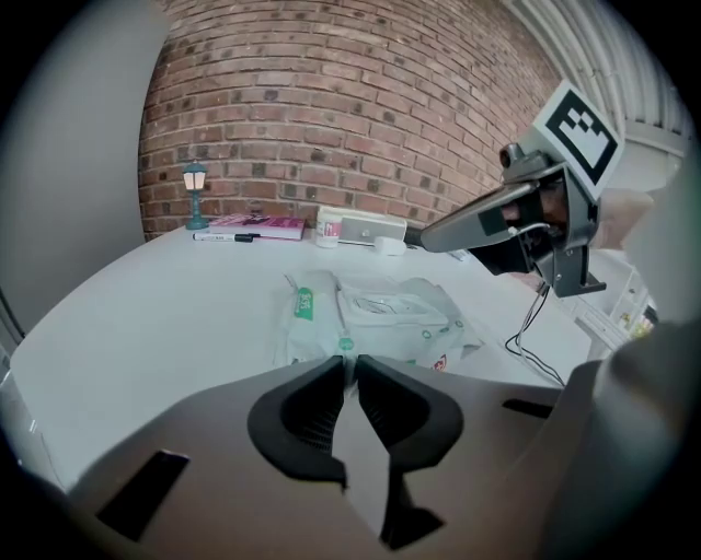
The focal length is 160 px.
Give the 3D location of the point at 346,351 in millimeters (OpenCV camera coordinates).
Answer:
(-2, 56, 117)

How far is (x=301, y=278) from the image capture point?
0.159 metres

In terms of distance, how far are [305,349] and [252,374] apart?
1.79 inches

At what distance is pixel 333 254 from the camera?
0.343 m

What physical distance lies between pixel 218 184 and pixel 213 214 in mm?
101

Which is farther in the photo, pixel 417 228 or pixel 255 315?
pixel 417 228

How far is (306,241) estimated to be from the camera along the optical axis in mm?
390

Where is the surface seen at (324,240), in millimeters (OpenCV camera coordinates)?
(-55, -82, 356)

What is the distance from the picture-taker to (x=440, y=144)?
456 millimetres

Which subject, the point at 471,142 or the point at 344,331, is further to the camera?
the point at 471,142

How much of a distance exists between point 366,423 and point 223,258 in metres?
0.306

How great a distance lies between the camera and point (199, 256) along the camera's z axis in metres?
0.235

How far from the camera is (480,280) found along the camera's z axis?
0.379 metres

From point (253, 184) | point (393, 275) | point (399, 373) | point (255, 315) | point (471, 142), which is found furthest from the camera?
point (471, 142)

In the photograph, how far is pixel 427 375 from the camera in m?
0.075

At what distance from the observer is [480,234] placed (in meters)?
0.106

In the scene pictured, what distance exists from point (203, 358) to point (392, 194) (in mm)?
612
